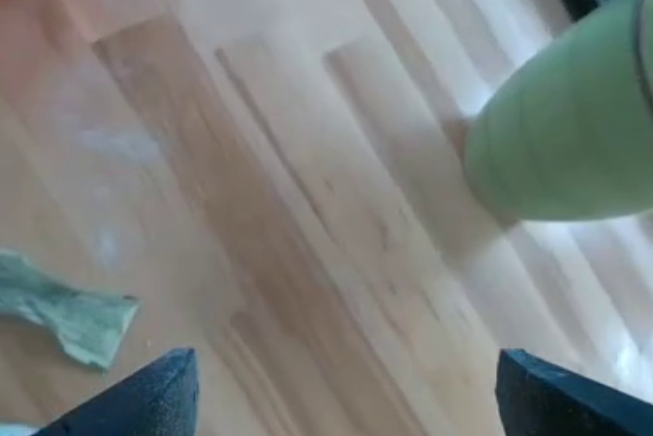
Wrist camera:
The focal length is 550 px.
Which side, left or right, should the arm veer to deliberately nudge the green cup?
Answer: right
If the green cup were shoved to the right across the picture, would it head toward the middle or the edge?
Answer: the edge
